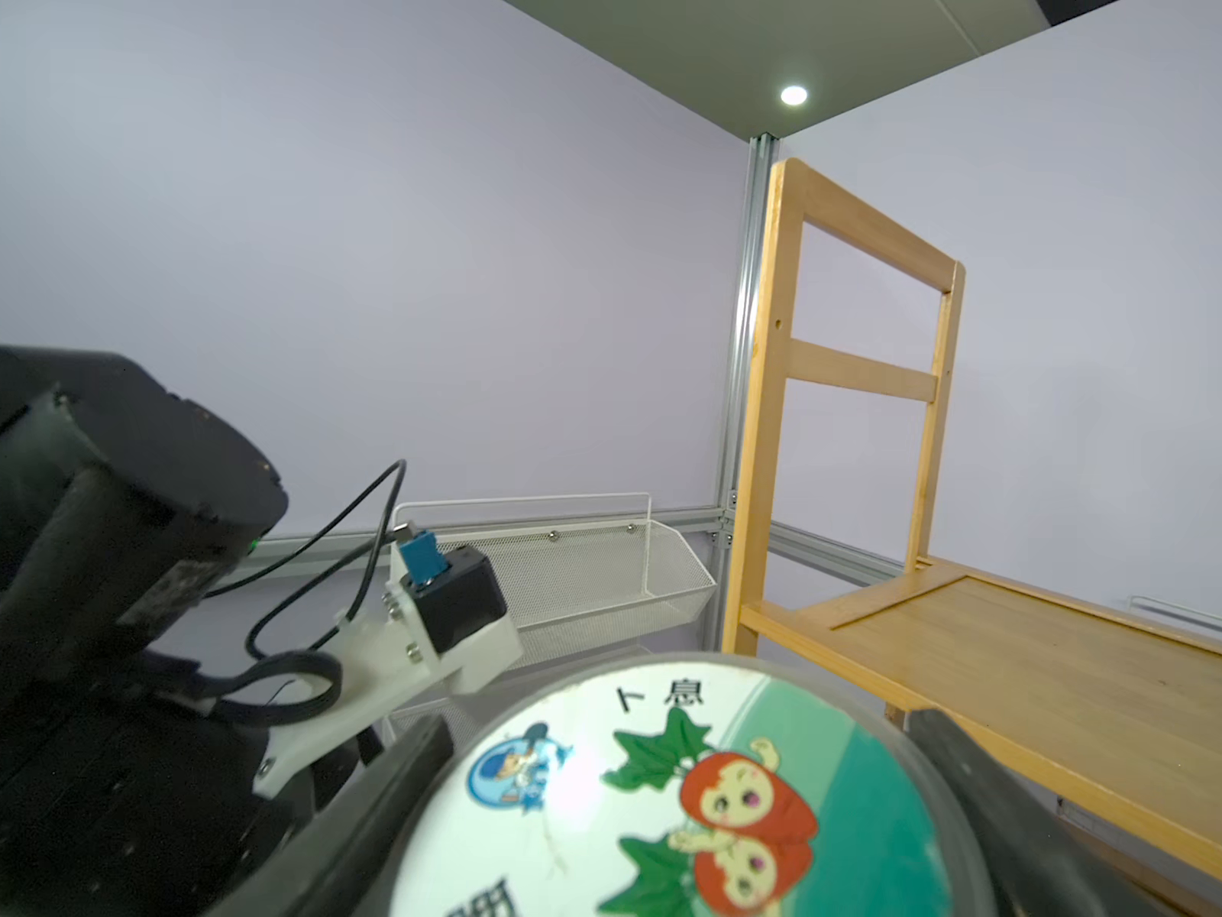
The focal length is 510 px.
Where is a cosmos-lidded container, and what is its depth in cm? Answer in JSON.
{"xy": [673, 788], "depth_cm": 7.7}
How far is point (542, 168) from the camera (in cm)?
58.0
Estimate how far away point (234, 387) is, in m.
0.44
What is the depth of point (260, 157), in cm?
42.7
